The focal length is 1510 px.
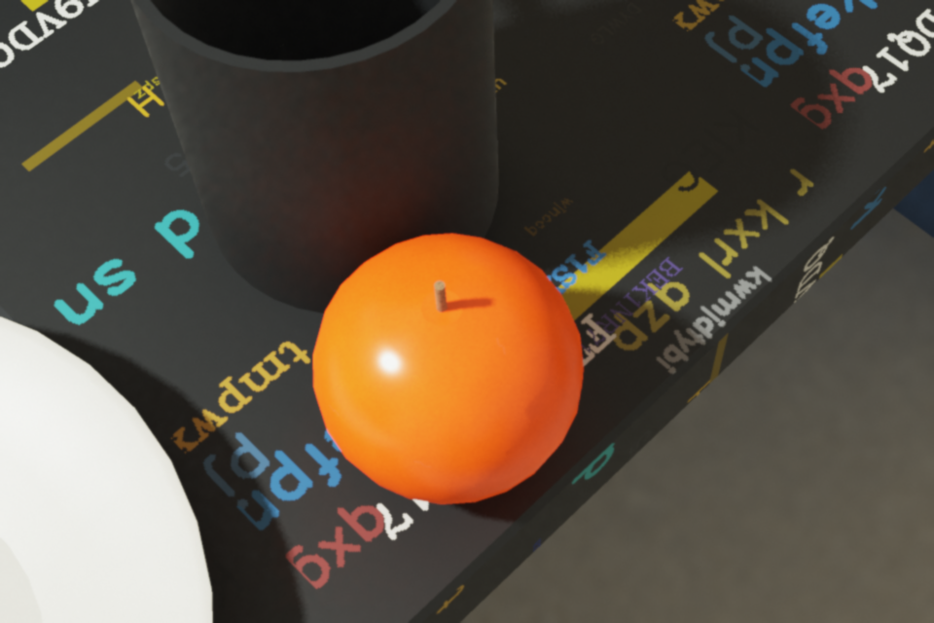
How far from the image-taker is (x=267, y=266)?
402 millimetres

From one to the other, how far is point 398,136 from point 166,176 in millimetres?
114

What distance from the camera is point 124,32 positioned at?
0.467 meters

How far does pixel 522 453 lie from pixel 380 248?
0.071 m

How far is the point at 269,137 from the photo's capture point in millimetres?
345

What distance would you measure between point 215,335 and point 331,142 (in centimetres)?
9.0

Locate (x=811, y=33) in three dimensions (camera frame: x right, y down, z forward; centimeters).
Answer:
(10.4, -8.4, 45.7)

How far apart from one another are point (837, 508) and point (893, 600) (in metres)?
0.079

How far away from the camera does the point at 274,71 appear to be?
0.323 meters

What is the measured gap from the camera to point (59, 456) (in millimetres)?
382

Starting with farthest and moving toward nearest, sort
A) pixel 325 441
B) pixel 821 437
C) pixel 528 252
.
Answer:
1. pixel 821 437
2. pixel 528 252
3. pixel 325 441

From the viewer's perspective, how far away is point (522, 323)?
34.8cm

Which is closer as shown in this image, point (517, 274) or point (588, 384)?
point (517, 274)

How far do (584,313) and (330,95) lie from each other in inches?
4.47

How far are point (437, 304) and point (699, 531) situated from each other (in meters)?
0.839

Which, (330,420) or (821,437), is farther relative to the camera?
(821,437)

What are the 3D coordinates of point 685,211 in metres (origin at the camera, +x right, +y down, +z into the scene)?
(0.062, -0.028, 0.428)

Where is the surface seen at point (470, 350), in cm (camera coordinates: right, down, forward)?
(0.1, 0.9, 34.2)

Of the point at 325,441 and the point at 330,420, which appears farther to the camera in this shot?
the point at 325,441

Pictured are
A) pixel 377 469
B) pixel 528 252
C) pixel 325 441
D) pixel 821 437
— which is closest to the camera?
pixel 377 469

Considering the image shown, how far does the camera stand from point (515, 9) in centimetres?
46.6

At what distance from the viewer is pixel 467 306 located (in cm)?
34.6

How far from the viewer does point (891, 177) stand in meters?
0.433
